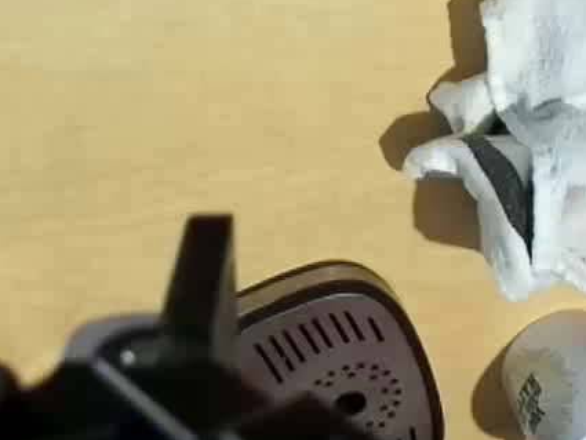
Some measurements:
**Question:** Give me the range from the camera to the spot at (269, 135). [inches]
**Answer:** 18.5 inches

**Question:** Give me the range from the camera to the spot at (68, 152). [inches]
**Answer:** 17.7 inches

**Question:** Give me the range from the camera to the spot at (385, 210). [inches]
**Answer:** 20.0 inches

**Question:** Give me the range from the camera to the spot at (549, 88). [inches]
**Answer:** 17.7 inches

